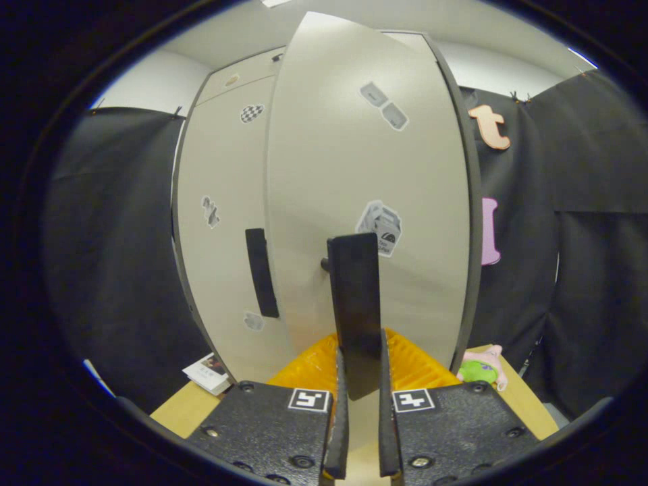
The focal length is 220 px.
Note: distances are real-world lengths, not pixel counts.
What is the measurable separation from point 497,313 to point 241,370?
29.8 cm

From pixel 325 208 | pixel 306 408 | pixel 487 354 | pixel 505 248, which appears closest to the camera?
pixel 306 408

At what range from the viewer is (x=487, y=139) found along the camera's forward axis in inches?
7.17

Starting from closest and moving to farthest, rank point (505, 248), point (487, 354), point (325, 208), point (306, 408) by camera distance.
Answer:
point (306, 408)
point (325, 208)
point (487, 354)
point (505, 248)

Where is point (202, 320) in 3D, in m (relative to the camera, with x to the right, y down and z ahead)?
(-0.078, 0.052, 0.111)

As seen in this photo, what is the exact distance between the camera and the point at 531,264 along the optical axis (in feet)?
0.594

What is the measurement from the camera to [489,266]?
202mm

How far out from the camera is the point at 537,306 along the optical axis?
0.178 meters

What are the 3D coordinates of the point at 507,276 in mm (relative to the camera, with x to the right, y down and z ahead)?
(226, 47, 195)

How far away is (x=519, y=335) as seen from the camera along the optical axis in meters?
0.192

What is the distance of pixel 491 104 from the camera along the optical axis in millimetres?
169

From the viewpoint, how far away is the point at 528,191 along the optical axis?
17.3 cm

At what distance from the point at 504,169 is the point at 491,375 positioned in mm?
263

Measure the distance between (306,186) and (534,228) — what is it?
0.932 feet

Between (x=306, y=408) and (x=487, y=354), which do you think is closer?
(x=306, y=408)

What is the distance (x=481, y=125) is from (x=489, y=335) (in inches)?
12.84

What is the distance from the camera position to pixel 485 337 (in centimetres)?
21.1

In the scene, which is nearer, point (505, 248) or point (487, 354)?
point (487, 354)

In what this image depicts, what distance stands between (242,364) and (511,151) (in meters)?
0.369

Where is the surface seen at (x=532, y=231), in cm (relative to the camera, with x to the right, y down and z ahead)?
(25.8, -1.9, 17.7)

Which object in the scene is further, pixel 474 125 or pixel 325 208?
pixel 474 125

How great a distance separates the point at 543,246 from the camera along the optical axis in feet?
0.563

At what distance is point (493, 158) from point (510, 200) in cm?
6.4
